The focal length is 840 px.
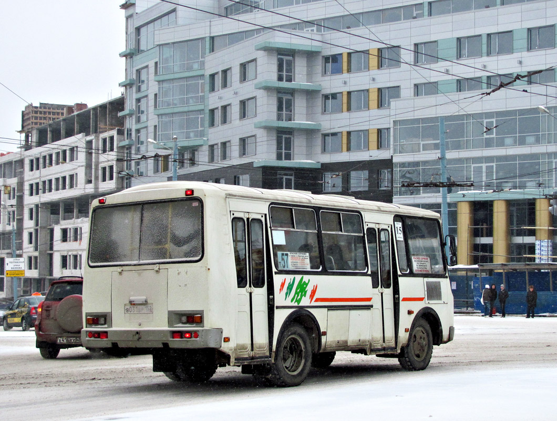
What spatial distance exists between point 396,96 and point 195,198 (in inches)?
2046

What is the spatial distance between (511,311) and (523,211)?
17.1 meters

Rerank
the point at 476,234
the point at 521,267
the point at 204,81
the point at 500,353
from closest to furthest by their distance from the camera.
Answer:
the point at 500,353
the point at 521,267
the point at 476,234
the point at 204,81

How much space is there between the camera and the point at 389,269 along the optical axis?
44.6ft

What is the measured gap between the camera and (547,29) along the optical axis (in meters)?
55.2

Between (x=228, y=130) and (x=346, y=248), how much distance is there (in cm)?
5233

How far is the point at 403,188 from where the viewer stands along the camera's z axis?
58250 millimetres

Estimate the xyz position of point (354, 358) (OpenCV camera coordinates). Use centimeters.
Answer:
(152, 296, 1675)

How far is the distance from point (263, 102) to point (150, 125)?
14755mm

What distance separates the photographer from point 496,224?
179ft

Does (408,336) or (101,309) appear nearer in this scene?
(101,309)

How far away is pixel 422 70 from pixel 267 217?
5075 centimetres

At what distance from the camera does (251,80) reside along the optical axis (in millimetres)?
62938

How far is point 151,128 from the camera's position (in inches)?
2844

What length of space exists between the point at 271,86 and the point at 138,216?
5100 centimetres

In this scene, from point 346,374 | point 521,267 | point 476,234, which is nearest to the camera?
point 346,374

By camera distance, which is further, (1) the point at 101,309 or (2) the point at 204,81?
(2) the point at 204,81

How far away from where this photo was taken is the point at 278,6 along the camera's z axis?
67.8 m

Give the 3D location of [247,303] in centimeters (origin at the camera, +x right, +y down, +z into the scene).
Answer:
(-40, 120, 1080)

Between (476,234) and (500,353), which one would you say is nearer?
(500,353)

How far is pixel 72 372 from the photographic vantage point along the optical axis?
48.5ft

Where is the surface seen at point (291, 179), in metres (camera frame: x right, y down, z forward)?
(1.00, -2.29, 62.31)

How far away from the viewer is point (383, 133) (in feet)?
204
